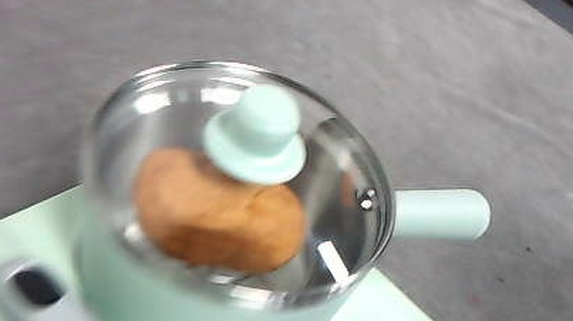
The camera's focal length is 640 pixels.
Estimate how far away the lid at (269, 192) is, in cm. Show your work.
Physical span: about 15.4 cm
Opposite edges: (85, 131), (390, 233)
Span in pixels = sqrt((390 - 85)^2 + (233 - 131)^2) = 322 px
Depth = focal length * physical span / span in pixels = 640 * 15.4 / 322 = 30.6 cm
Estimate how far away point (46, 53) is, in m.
0.546
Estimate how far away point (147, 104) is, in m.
0.325
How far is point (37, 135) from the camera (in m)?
0.489
